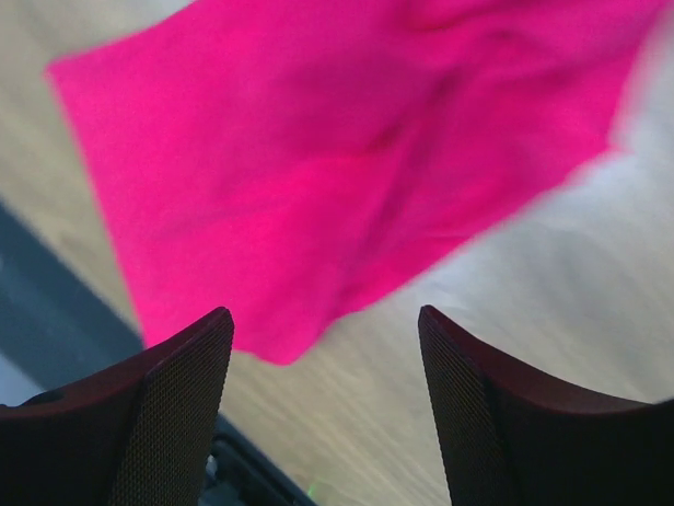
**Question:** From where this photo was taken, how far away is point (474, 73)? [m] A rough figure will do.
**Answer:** 0.18 meters or so.

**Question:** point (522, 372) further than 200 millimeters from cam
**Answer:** no

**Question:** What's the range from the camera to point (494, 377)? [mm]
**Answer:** 85 millimeters, roughly.

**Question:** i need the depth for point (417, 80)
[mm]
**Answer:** I'd estimate 189 millimeters.

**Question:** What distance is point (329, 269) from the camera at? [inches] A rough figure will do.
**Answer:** Looks like 10 inches.

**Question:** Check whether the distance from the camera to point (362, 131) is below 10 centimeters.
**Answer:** no

